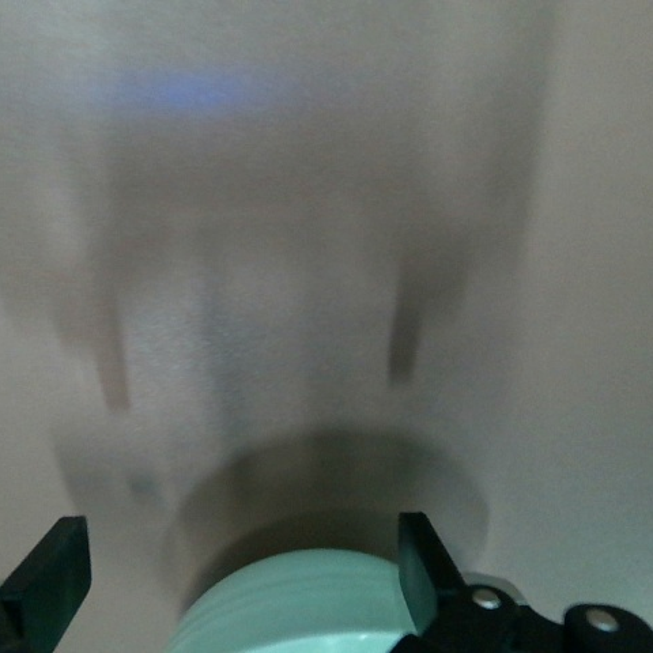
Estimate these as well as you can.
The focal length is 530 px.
Find the left/right offset of the green bowl at <297, 599> relative to the tips of the gripper. (in cm)
1.6 cm to the right
by how far is the green bowl at <297, 599> above or below the gripper axis in the wrist cam image
(in cm)
2.7 cm down
What's the distance from my viewpoint to the green bowl at <297, 599> in cm?
16.8 cm
